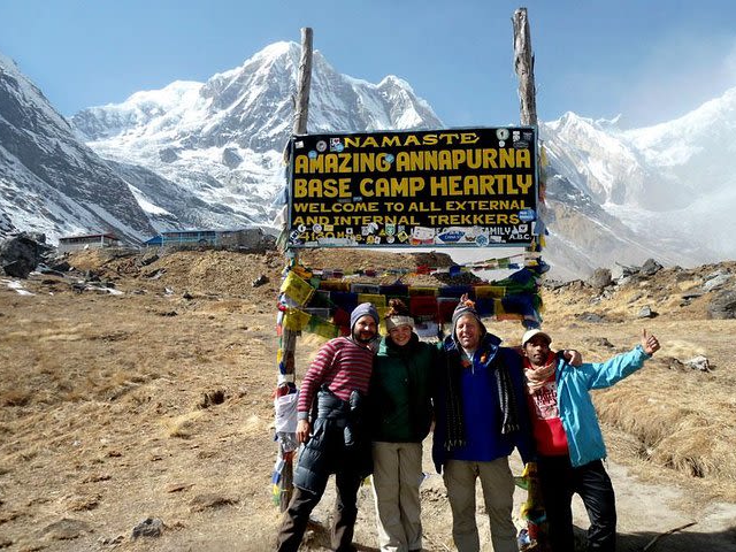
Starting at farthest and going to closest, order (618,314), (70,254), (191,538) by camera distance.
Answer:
(70,254), (618,314), (191,538)

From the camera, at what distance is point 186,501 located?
642cm

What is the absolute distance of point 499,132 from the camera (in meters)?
5.68

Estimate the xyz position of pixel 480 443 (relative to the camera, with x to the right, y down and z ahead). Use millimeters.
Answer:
(932, 1389, 4080)

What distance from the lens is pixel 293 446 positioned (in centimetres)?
533

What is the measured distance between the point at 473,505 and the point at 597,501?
38.6 inches

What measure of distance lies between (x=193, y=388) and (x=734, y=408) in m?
12.0

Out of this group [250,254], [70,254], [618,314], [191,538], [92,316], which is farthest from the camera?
[70,254]

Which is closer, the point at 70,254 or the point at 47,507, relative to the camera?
the point at 47,507

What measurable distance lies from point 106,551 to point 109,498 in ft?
6.51

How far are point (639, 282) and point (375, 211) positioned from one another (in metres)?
34.8

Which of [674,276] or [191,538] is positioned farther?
[674,276]

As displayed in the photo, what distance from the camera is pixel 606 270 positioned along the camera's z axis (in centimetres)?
3971

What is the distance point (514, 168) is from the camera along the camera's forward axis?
566cm

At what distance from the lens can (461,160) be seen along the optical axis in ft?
18.9

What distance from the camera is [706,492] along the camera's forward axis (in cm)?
607

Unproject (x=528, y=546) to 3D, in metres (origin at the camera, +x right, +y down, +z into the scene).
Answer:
(1.53, 2.58, 4.69)

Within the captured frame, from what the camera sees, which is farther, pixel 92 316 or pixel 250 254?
pixel 250 254

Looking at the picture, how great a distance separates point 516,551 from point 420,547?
81cm

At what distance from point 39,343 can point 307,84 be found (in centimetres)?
1466

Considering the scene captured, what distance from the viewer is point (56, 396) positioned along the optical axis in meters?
11.9

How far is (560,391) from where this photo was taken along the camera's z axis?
4091mm

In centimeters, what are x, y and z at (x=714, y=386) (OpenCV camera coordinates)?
(752, 240, 1060)
